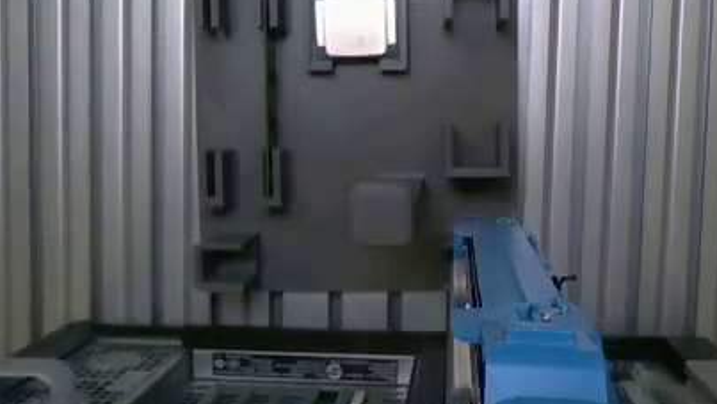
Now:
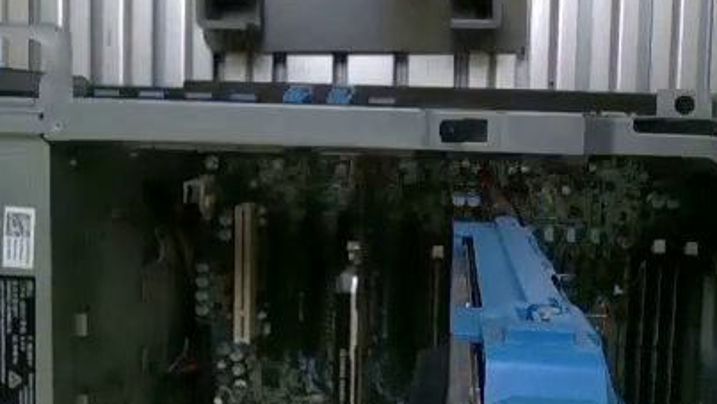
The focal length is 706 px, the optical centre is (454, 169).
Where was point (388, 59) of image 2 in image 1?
[382, 297]
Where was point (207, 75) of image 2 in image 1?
[205, 318]
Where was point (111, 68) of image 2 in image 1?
[111, 307]
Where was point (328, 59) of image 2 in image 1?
[323, 297]
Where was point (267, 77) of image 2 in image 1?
[265, 318]
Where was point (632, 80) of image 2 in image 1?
[621, 317]
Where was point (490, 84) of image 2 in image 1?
hidden
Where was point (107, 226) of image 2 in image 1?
out of view
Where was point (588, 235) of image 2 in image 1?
out of view
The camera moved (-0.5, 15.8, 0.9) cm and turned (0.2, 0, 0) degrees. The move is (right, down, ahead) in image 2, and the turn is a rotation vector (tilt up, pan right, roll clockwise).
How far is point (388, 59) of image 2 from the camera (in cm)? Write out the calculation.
Same point in image 1: (382, 297)
Lens distortion: small
Corrected for the turn = (382, 297) rotated by (-0.2, 0, 0) degrees = (382, 300)
Shift in y = 300 - 59 = 241 px
Pixels from centre = 300 - 169 = 131 px
Depth = (focal length × move down - pixels from centre × move ahead) / shift = (706 × 15.8 - 131 × 0.9) / 241 = (11154.8 - 117.9) / 241 = 11036.9 / 241 = 45.8 cm
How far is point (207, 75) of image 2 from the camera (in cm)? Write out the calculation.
Same point in image 1: (205, 318)
Lens distortion: small
Corrected for the turn = (205, 318) rotated by (-0.2, 0, 0) degrees = (205, 321)
Shift in y = 321 - 75 = 246 px
Pixels from centre = 321 - 169 = 152 px
Depth = (focal length × move down - pixels from centre × move ahead) / shift = (706 × 15.8 - 152 × 0.9) / 246 = (11154.8 - 136.8) / 246 = 11018 / 246 = 44.8 cm
